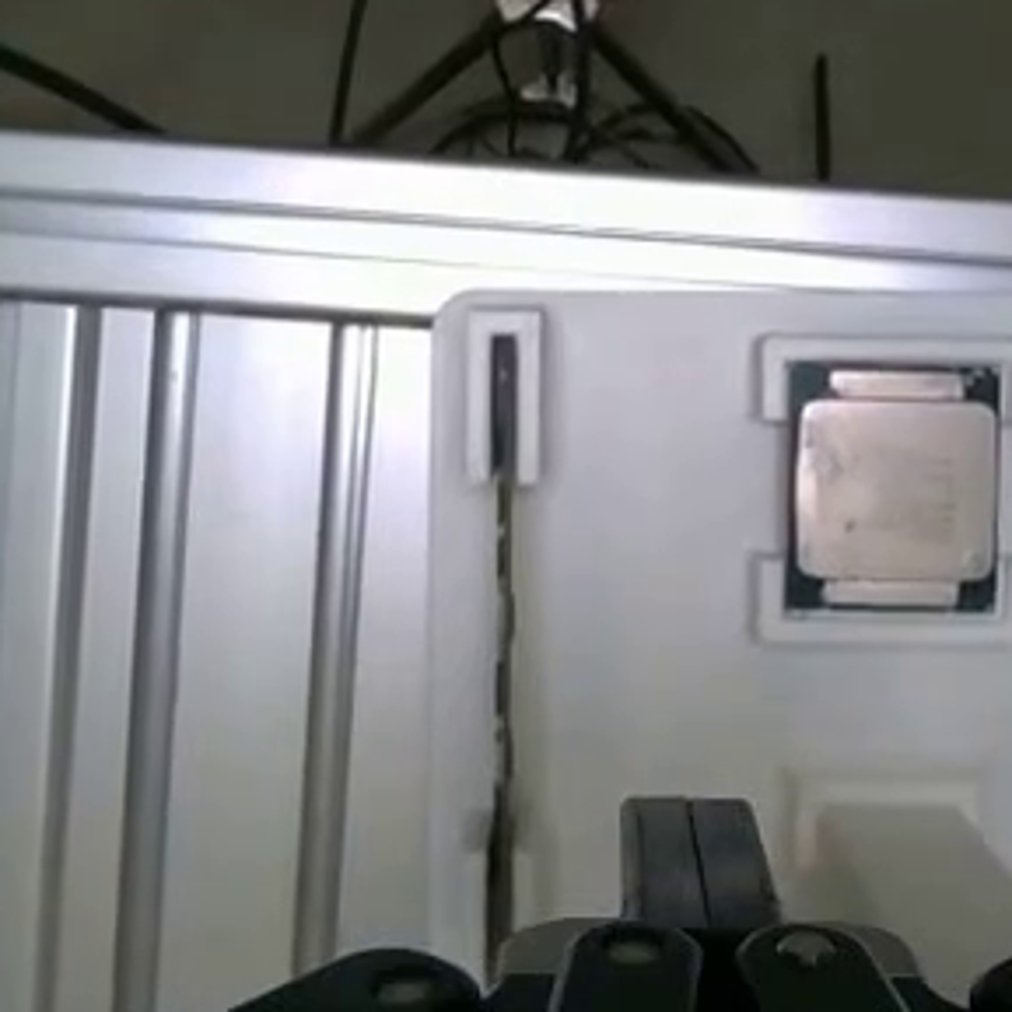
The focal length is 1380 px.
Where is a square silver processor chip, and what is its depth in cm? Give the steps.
Location: (891, 470)
Endpoints: (896, 376), (896, 600)
Span in pixels = 600 − 376 = 224 px
Actual span ≈ 4.7 cm
Depth = focal length × actual span / span in pixels = 1380 × 4.7 / 224 = 29.0 cm
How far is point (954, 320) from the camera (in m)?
0.301
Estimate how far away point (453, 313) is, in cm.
30.2
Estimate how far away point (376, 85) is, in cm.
116.7
